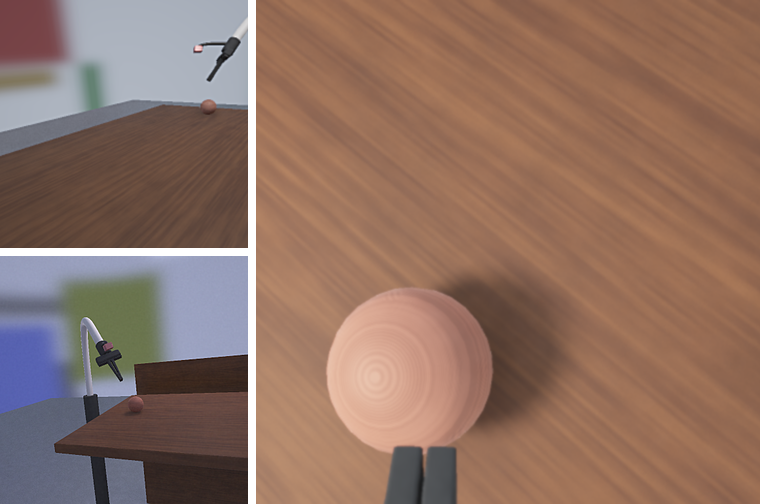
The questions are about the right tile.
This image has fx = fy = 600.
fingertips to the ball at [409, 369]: 3.4 in
